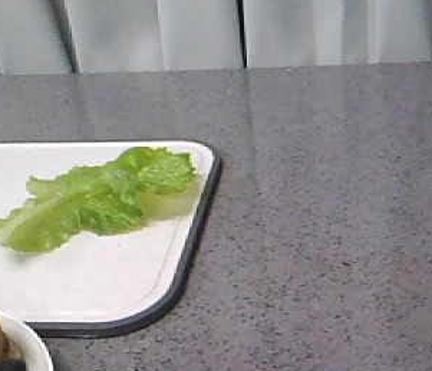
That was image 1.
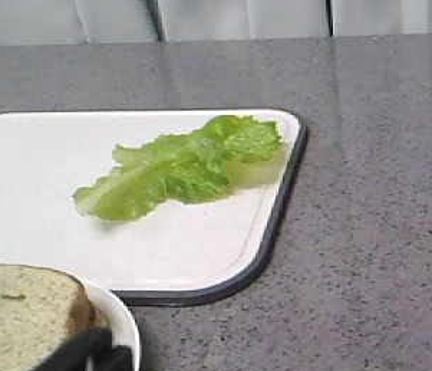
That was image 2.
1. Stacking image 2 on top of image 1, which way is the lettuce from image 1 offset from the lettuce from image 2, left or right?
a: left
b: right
a
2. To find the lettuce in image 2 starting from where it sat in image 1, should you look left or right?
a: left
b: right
b
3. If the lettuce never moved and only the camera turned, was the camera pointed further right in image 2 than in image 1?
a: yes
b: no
b
